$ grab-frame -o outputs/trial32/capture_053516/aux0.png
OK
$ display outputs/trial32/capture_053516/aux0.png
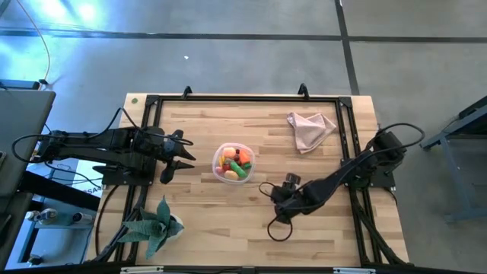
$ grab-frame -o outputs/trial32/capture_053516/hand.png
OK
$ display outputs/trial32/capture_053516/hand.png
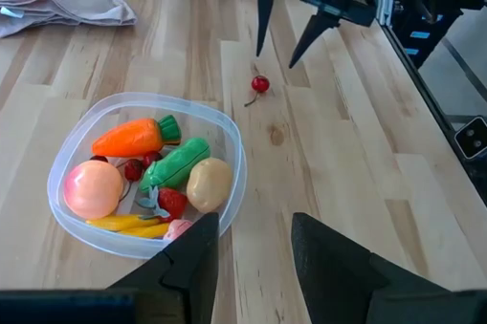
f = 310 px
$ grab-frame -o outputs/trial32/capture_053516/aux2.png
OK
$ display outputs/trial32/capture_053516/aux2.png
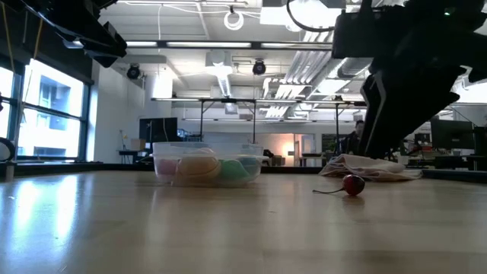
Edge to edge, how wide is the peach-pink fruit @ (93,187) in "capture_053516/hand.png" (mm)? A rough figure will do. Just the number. 53
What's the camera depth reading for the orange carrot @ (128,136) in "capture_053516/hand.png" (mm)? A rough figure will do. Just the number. 318
